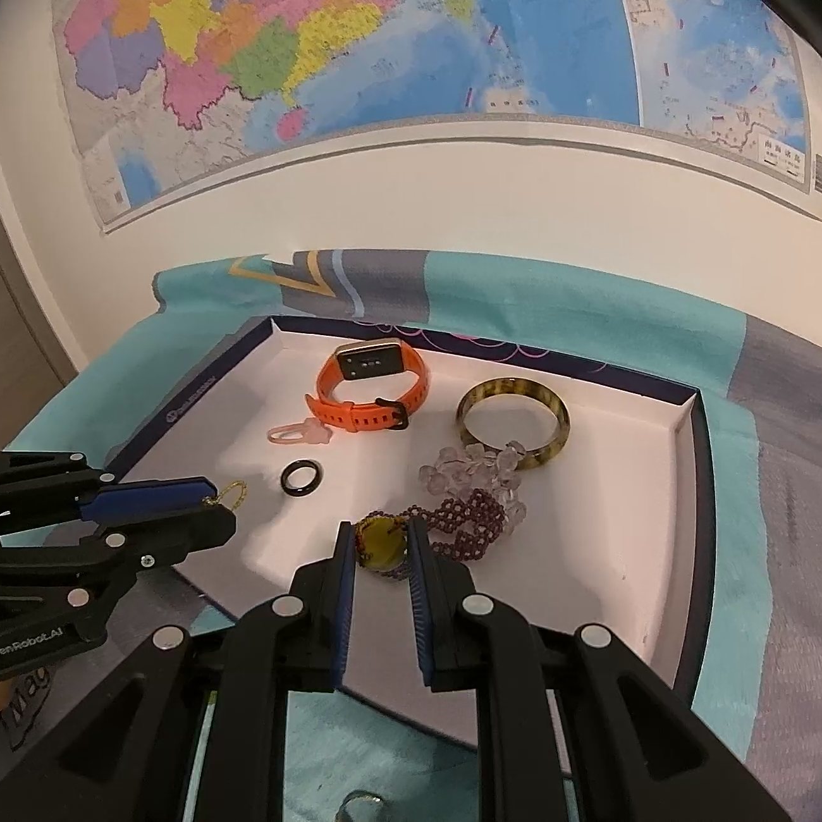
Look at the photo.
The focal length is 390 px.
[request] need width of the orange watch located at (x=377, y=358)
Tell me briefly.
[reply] Close to 6.8 centimetres.
